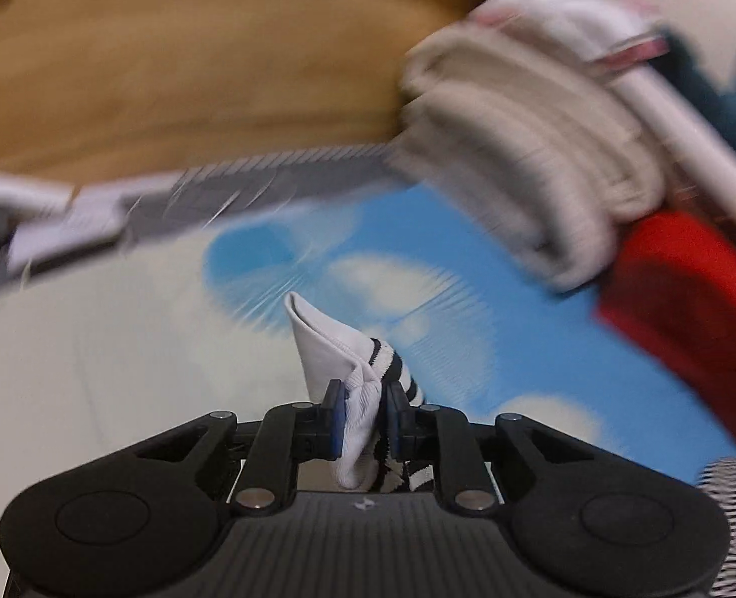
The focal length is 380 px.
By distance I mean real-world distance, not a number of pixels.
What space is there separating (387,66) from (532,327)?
2.055ft

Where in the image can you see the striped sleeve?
[337, 355]

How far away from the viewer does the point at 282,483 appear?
65 mm

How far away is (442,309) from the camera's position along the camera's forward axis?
522 millimetres

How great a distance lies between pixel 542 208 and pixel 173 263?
616 millimetres

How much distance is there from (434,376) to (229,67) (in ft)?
1.95

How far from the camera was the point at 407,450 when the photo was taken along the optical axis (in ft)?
0.32

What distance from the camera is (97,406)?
11.59 inches

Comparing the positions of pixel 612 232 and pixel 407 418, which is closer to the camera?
pixel 407 418

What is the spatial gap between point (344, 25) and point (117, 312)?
2.111ft

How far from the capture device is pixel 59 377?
29.7cm

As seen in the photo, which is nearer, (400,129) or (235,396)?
(235,396)

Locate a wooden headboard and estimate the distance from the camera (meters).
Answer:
(177, 63), 0.463 meters

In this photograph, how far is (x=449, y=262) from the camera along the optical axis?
23.96 inches

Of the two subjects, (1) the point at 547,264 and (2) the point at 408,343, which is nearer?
(2) the point at 408,343

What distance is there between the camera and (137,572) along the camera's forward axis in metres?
0.04

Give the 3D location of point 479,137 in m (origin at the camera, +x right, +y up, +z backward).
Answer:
(0.218, 0.318, -0.669)

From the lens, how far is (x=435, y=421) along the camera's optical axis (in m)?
0.10

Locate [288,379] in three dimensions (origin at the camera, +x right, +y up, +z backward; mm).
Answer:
(-84, -84, -384)
